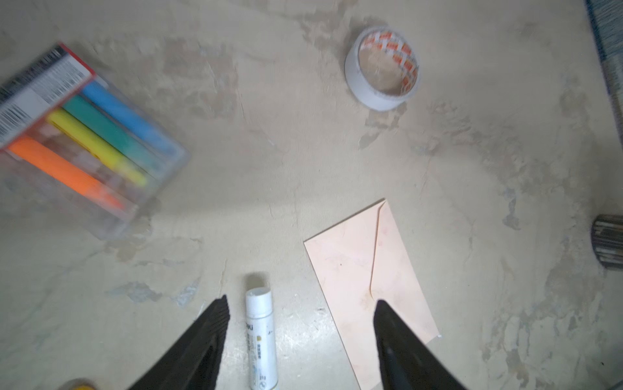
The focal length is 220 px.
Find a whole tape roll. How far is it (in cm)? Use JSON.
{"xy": [379, 38], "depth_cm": 27.4}
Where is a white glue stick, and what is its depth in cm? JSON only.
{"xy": [260, 325], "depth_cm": 19.5}
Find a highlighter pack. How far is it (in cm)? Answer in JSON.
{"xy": [83, 147], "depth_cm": 18.4}
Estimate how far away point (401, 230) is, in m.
0.26
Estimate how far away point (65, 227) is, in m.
0.18
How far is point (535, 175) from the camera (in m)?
0.33
